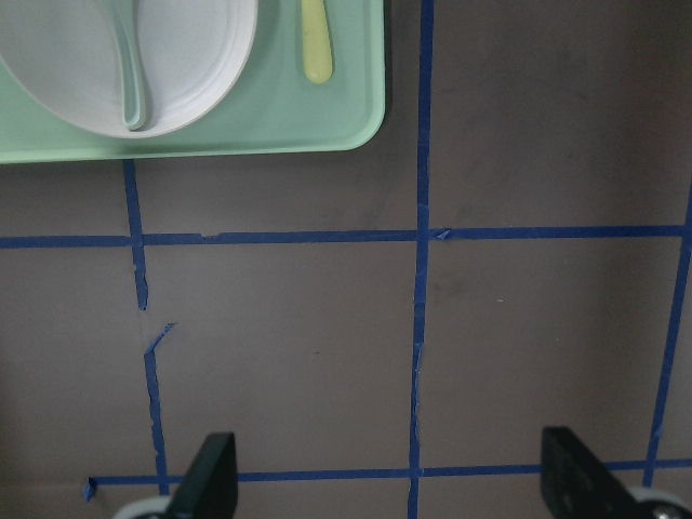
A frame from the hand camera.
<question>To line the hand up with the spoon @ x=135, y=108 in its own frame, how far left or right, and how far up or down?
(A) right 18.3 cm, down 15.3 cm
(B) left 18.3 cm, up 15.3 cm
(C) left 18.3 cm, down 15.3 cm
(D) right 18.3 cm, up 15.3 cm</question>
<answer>B</answer>
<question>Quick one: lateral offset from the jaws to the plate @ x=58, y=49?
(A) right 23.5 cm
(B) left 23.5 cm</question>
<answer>B</answer>
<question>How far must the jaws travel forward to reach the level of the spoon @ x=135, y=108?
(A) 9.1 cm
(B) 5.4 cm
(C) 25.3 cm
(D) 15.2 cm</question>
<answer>C</answer>
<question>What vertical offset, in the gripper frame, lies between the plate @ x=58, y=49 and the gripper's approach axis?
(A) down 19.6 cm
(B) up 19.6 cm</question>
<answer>B</answer>
